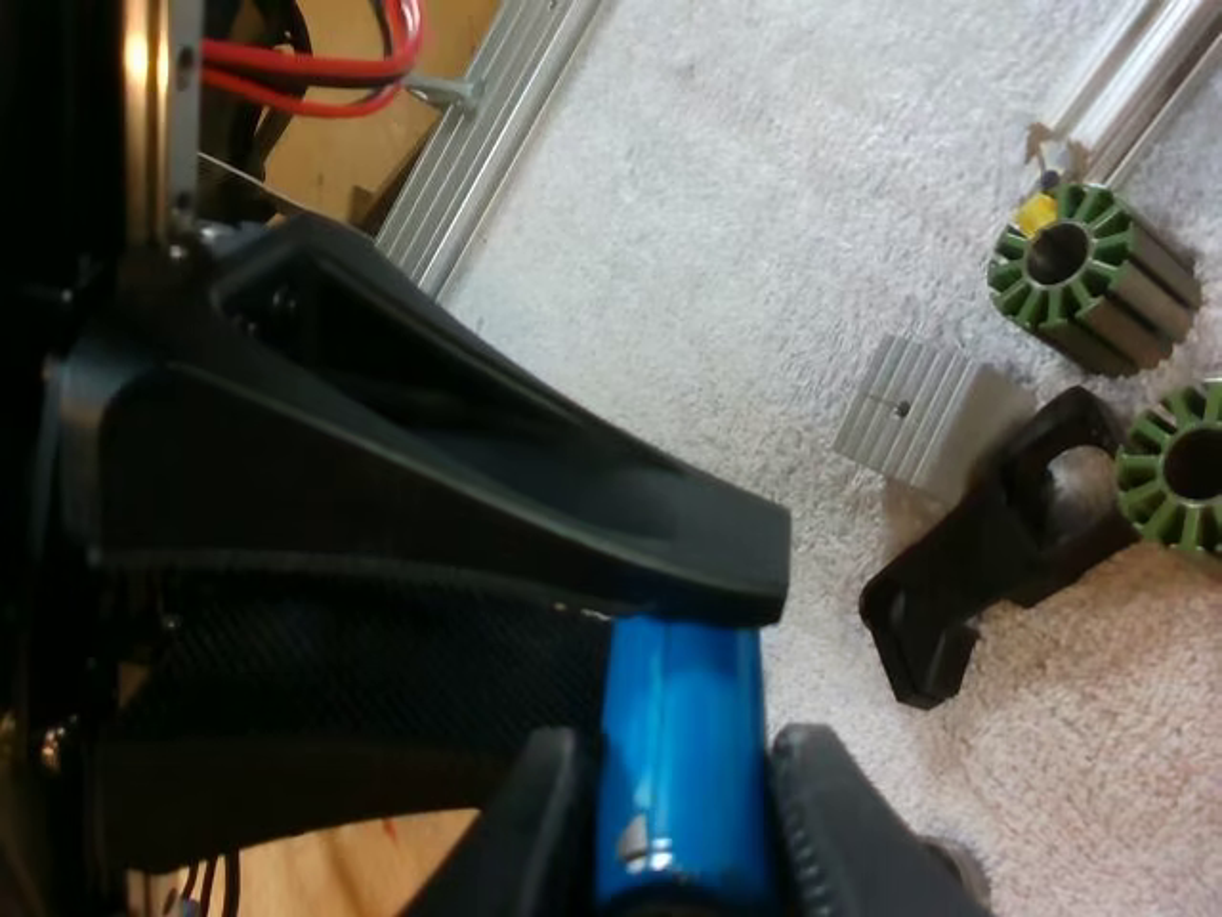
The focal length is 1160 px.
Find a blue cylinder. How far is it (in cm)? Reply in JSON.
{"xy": [684, 812], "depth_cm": 9.7}
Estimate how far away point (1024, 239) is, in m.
0.307
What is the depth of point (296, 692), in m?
0.137
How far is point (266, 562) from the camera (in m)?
0.120
